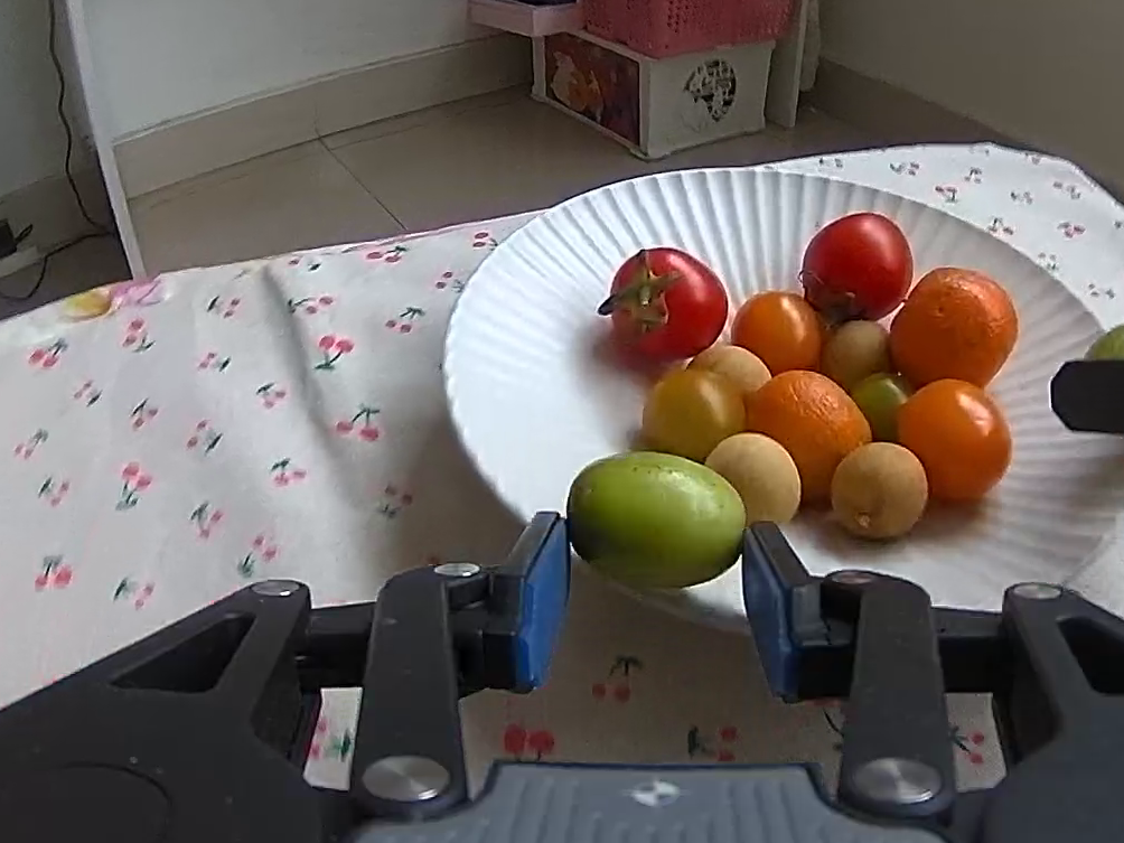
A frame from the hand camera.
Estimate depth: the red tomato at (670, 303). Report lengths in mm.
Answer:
about 249 millimeters
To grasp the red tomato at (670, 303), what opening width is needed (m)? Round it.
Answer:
about 0.04 meters
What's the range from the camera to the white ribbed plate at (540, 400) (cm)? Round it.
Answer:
about 23 centimeters
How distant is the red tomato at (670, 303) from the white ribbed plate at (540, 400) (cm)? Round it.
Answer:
about 5 centimeters
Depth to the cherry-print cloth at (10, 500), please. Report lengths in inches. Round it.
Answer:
about 8 inches
